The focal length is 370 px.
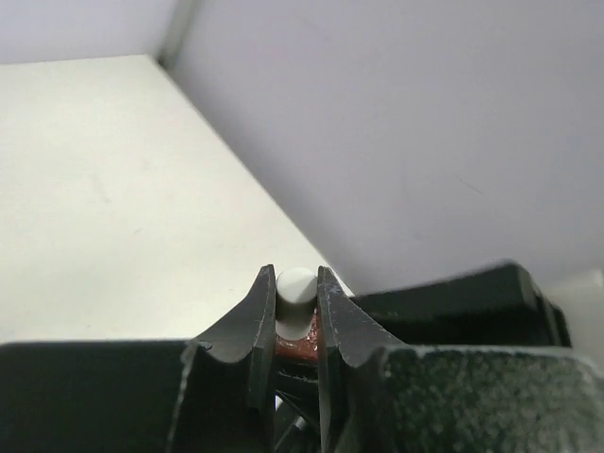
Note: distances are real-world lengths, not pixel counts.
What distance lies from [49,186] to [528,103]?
700 mm

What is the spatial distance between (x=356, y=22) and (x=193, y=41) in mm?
357

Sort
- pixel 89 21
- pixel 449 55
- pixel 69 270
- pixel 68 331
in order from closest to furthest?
pixel 68 331 < pixel 69 270 < pixel 449 55 < pixel 89 21

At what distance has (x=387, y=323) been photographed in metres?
0.167

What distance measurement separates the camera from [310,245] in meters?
0.779

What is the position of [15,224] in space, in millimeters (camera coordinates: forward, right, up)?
(488, -385, 11)

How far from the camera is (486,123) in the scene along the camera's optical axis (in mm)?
553

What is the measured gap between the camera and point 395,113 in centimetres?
61.4

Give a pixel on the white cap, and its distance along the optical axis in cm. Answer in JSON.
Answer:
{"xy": [295, 280], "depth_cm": 13.2}

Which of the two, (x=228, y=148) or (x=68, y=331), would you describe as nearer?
(x=68, y=331)

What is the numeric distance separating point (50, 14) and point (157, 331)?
1.755ft

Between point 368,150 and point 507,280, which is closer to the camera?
point 507,280

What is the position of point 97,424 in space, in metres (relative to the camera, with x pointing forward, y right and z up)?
(0.030, -0.017, -0.016)

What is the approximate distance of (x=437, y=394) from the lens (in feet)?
0.104

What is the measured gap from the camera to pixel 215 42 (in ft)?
2.393

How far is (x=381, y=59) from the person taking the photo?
23.15 inches

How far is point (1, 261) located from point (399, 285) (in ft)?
2.177

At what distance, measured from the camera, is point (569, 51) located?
47.1 cm
